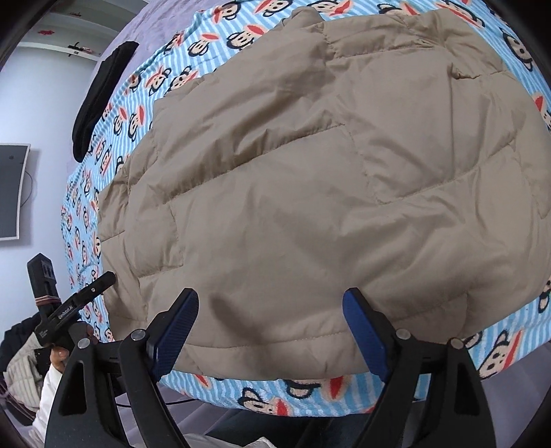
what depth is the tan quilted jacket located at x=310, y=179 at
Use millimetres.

119 millimetres.

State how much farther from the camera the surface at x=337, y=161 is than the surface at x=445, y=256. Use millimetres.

31 millimetres.

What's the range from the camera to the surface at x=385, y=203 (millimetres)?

101 millimetres.

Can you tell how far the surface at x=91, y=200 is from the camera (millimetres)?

441 millimetres.

